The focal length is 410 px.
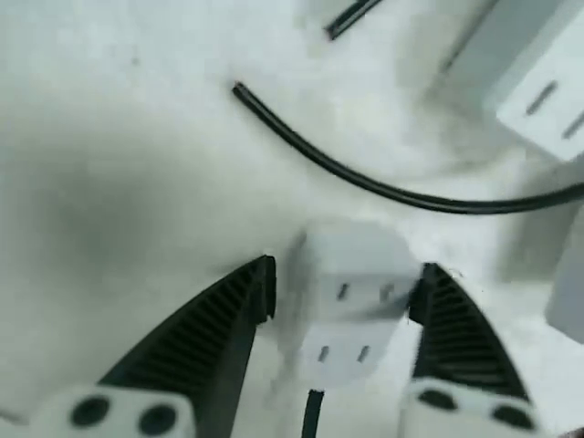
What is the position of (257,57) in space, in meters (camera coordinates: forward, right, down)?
(0.090, -0.010, -0.035)

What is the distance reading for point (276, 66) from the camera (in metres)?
0.092

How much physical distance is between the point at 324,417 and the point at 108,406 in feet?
0.387

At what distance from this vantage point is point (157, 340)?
0.090 metres

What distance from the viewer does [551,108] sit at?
0.080m

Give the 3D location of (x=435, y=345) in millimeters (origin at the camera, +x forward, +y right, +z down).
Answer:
(86, 28, 26)

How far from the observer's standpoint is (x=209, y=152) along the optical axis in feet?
0.332

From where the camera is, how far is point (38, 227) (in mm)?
107

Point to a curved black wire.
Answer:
[365, 177]

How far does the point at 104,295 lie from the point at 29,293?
2.0cm

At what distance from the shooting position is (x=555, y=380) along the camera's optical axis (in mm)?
175

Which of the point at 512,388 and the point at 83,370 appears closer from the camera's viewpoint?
the point at 512,388

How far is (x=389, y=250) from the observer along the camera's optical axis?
114 mm

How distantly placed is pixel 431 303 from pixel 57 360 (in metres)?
0.120

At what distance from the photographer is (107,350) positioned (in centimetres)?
13.5

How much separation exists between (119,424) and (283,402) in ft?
0.340

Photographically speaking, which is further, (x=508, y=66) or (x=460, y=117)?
(x=460, y=117)

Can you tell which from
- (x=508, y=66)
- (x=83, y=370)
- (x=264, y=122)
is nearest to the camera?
(x=508, y=66)
